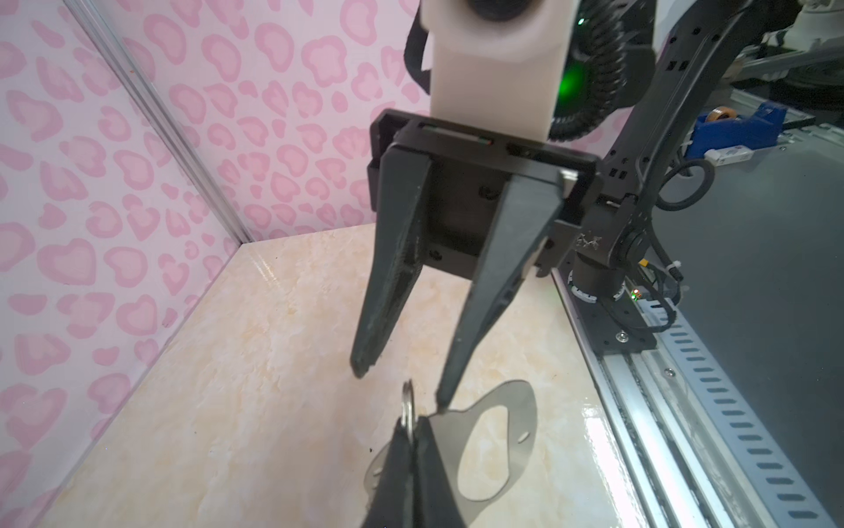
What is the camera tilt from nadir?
49°.

